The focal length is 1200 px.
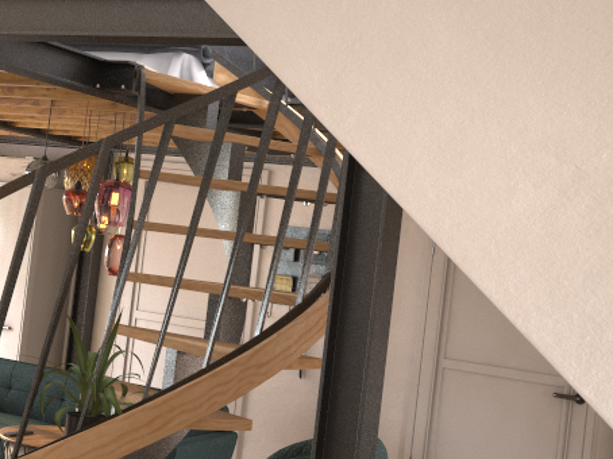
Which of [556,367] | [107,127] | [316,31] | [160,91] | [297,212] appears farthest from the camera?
[297,212]

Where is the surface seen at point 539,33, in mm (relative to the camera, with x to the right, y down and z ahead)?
(253, -215, 1342)

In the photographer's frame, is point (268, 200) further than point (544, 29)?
Yes

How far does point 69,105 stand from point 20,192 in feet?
8.93

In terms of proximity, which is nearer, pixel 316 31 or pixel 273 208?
pixel 316 31

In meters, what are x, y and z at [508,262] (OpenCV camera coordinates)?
(0.22, 0.04, 1.34)

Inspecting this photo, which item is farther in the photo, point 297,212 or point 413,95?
point 297,212

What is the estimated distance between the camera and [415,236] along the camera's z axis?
27.4ft

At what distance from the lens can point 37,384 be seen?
4.16 metres

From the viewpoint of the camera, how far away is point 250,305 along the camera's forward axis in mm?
8793

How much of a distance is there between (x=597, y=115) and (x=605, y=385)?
0.93 feet

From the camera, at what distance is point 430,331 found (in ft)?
27.0

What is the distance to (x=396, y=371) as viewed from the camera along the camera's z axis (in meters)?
8.35

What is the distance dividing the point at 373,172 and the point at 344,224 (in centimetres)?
196

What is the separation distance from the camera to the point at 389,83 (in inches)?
55.4

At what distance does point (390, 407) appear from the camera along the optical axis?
835 centimetres

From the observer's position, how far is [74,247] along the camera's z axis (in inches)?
164

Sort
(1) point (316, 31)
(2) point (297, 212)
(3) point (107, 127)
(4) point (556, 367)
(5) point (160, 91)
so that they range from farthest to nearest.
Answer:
(2) point (297, 212)
(3) point (107, 127)
(5) point (160, 91)
(1) point (316, 31)
(4) point (556, 367)

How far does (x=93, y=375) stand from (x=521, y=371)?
4386 millimetres

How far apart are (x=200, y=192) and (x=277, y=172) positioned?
4507 millimetres

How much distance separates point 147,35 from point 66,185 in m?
3.00

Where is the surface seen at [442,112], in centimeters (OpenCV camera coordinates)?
(15, -13, 138)

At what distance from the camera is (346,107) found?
143 centimetres
